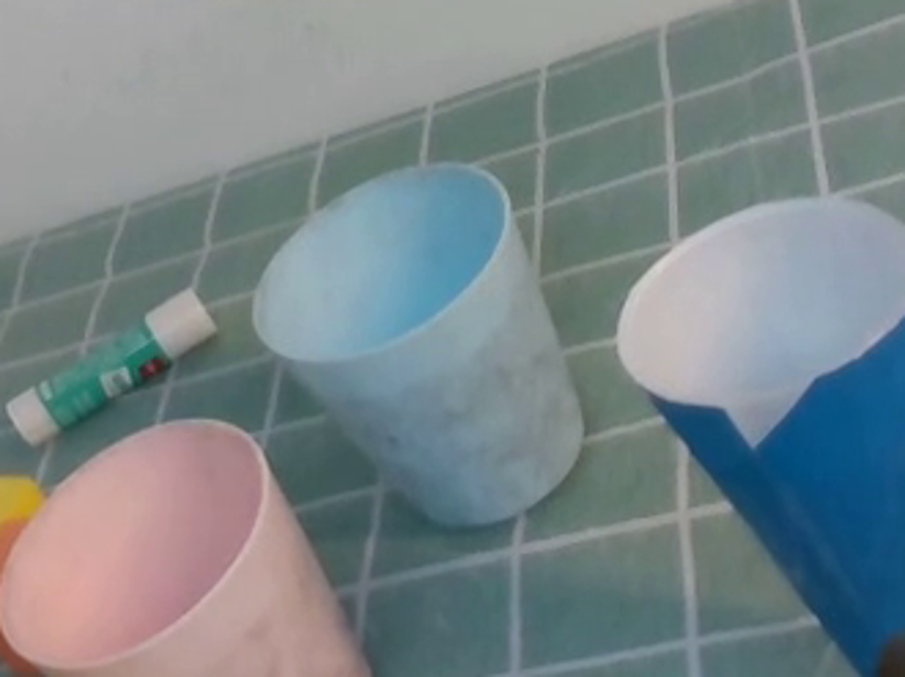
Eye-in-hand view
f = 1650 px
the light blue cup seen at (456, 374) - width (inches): 3
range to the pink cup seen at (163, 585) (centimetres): 47
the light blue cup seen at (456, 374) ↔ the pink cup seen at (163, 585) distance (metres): 0.11
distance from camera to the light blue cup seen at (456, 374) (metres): 0.45
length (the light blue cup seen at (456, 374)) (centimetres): 11
